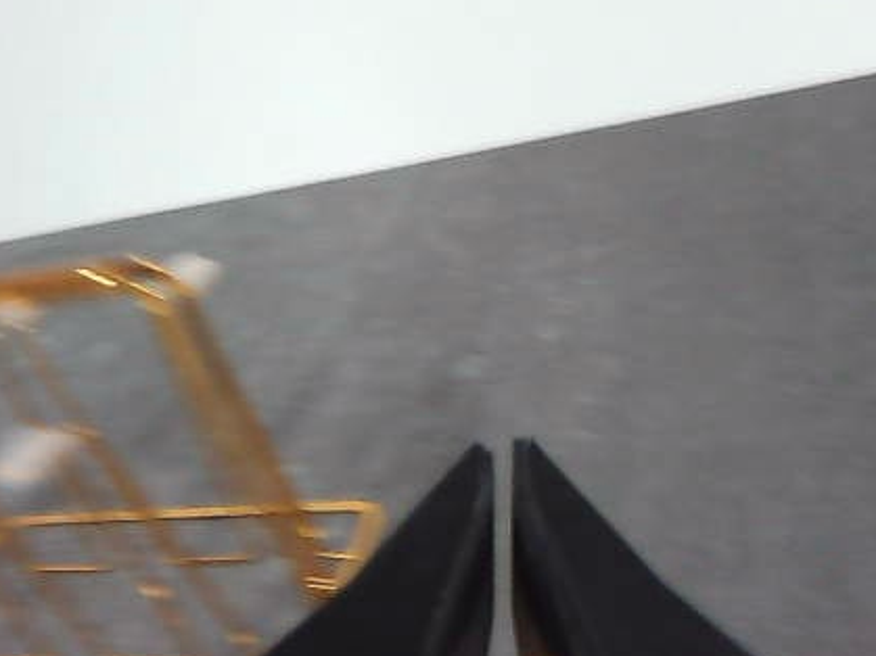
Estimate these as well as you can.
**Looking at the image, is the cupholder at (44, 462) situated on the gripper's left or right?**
left

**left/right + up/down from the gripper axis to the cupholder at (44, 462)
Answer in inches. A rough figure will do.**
left: 6 and down: 4

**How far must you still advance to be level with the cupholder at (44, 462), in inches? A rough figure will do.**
6

